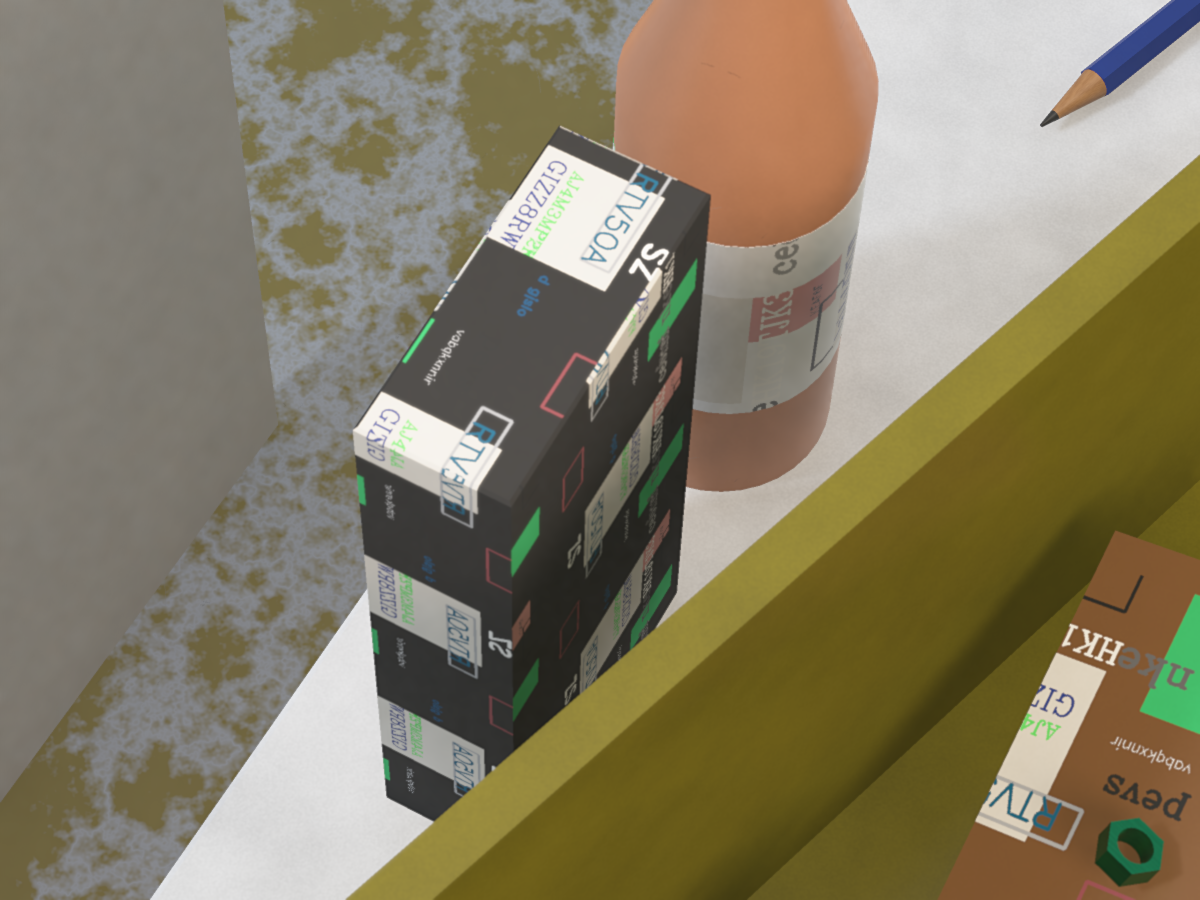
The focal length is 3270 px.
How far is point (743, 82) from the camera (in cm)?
71.4
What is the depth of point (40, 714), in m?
1.660
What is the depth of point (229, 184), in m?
1.563
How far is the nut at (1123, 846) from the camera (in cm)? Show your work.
Real size ≈ 1.5 cm
Edge pixels: (1105, 828), (1153, 876)
Size in the image = √((1153 - 1105)² + (876 - 828)²) = 68 px
Distance from the camera = focal length · real size / size in the image = 3270 · 1.5 / 68 = 72.1 cm
